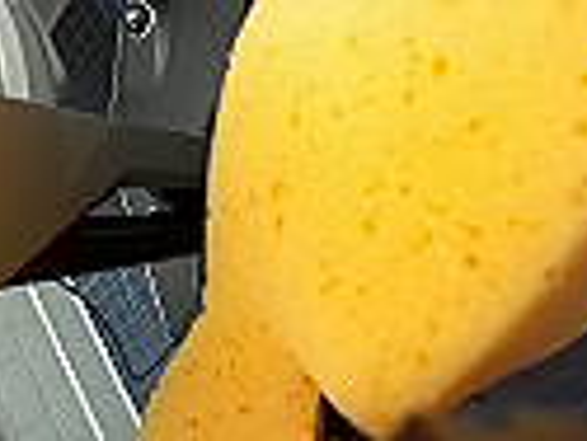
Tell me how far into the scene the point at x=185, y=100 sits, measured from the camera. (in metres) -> about 0.547 m
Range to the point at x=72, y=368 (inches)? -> about 39.3 in
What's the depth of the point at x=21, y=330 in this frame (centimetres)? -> about 99.2 cm
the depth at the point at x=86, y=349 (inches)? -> about 40.1 in
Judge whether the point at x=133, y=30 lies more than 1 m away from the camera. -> no
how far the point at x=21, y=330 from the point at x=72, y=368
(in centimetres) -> about 15.6 cm
